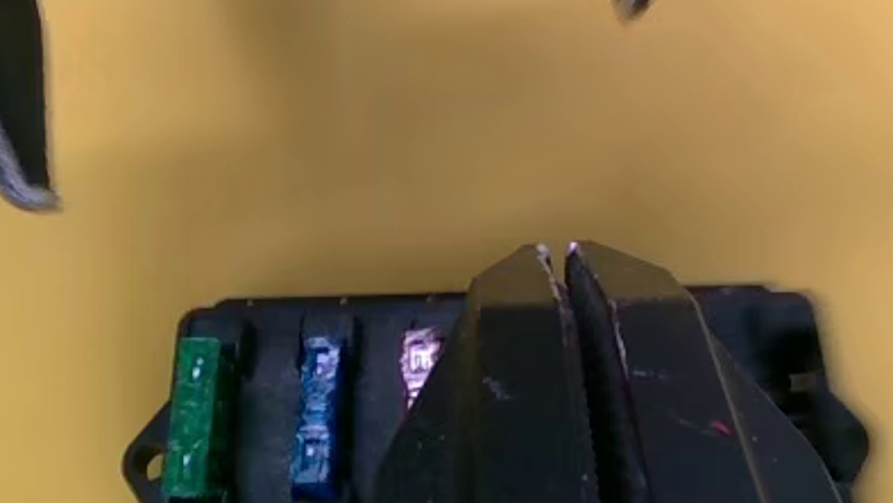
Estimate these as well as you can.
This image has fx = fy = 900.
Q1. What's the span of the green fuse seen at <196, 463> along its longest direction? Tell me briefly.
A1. It's 21 mm long.

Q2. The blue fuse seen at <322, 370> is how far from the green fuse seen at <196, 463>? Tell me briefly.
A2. Just about 20 mm.

